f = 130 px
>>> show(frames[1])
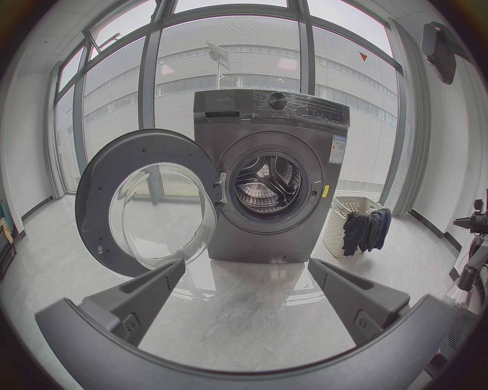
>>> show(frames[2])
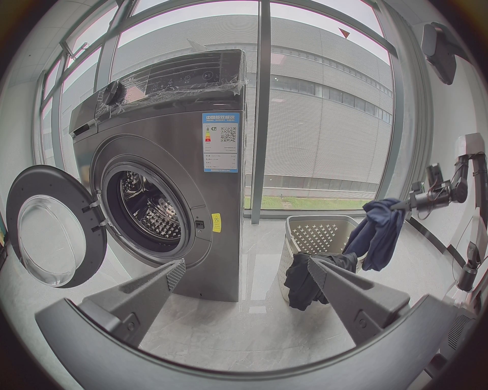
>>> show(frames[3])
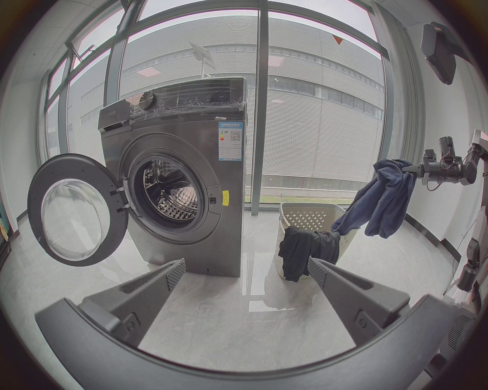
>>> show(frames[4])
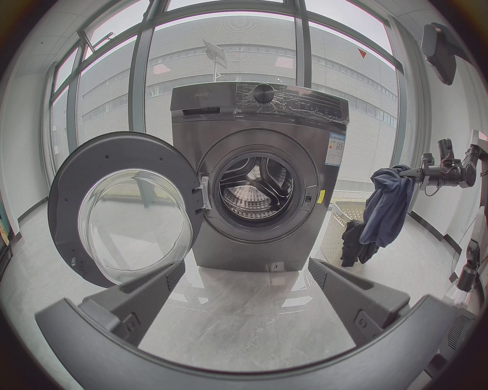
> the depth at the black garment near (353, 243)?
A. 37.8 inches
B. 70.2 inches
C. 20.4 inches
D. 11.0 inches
C
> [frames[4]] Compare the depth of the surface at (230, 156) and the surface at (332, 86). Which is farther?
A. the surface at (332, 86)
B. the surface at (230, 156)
A
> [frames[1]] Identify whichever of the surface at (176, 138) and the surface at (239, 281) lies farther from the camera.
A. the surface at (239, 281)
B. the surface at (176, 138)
A
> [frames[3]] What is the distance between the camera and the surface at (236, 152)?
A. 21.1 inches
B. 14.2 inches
B
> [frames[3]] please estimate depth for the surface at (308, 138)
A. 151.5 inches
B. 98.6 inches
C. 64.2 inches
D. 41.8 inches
D
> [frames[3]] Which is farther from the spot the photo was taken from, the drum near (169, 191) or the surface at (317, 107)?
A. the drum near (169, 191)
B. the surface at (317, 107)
B
